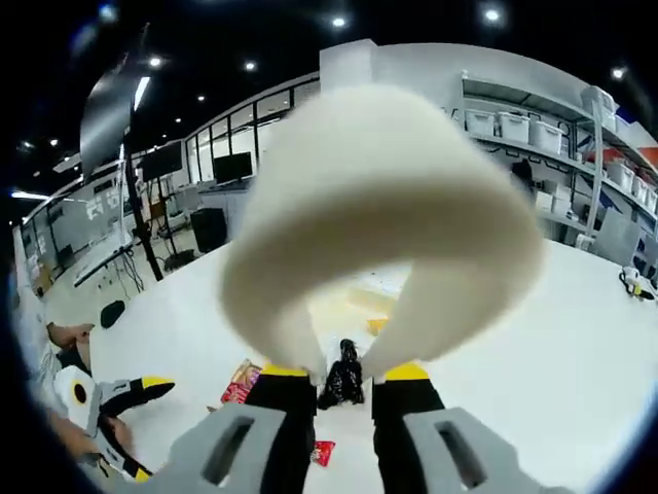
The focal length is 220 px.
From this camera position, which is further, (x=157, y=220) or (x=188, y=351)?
(x=157, y=220)

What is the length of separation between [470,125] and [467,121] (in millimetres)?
39

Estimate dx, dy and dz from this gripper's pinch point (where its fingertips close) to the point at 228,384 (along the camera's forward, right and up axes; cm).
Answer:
(10.4, -16.4, -11.8)

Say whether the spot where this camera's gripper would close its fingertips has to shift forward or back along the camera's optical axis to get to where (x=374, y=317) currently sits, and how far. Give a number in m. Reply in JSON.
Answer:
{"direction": "forward", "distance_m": 0.212}

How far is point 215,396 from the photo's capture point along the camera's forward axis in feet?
0.688

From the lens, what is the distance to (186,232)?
2.971m

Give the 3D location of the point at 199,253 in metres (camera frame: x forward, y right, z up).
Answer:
(2.308, -1.758, 0.046)

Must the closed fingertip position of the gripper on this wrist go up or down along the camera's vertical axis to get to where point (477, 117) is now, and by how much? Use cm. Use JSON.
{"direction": "up", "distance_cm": 128.0}

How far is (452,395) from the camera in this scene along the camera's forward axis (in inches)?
8.11

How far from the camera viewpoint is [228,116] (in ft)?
11.569

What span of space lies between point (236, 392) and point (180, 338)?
186 mm

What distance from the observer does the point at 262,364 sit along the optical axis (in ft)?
0.878

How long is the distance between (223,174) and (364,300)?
2.659 m

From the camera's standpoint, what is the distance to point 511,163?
166.7cm

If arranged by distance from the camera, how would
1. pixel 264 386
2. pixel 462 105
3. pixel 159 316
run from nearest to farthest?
pixel 264 386 → pixel 159 316 → pixel 462 105

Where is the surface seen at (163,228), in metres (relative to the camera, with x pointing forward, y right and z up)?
(2.975, -3.227, 0.518)

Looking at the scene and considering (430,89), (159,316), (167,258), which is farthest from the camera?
(167,258)

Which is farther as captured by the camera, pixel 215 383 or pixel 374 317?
pixel 374 317

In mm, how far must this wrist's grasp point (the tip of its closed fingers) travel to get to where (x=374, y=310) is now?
232

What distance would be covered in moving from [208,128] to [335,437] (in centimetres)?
591.4

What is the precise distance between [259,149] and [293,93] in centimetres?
126.6

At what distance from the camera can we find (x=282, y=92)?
2.870 m

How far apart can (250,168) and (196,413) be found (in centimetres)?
292.6

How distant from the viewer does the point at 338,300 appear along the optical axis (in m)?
0.372

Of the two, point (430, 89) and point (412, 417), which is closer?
point (412, 417)

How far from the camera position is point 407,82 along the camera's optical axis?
183.0 cm

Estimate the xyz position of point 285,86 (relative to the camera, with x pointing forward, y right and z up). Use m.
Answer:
(2.802, -0.953, 2.934)
